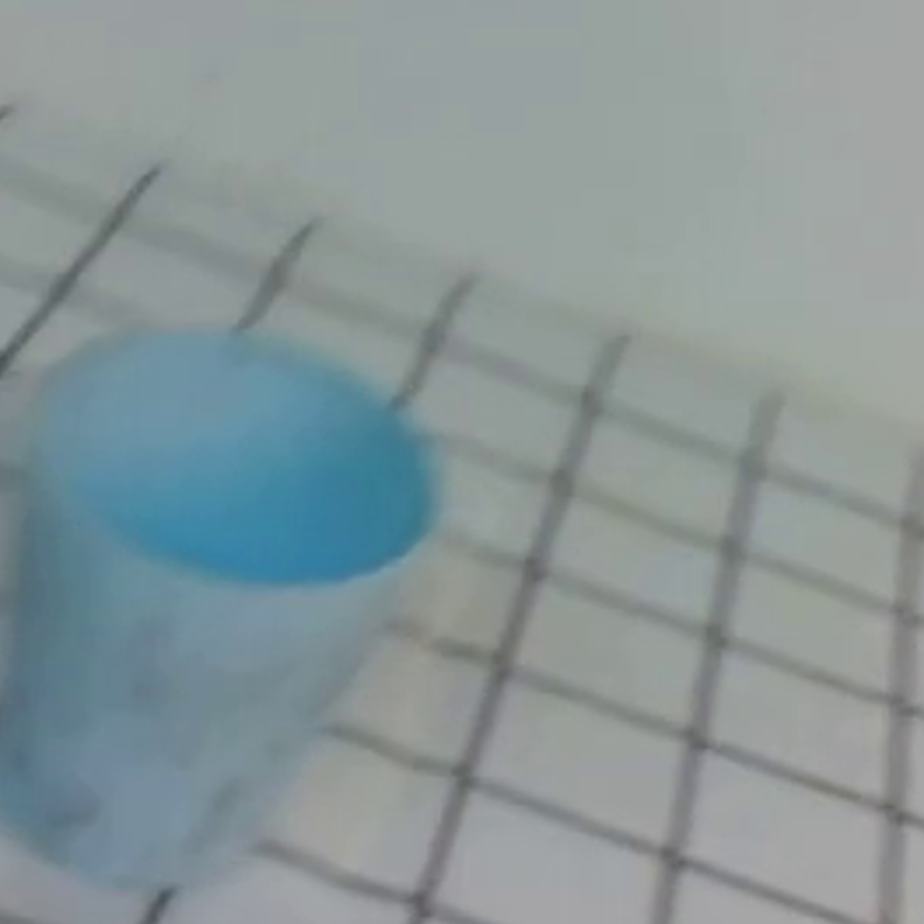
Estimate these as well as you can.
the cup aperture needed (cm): 6.3
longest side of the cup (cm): 10.7
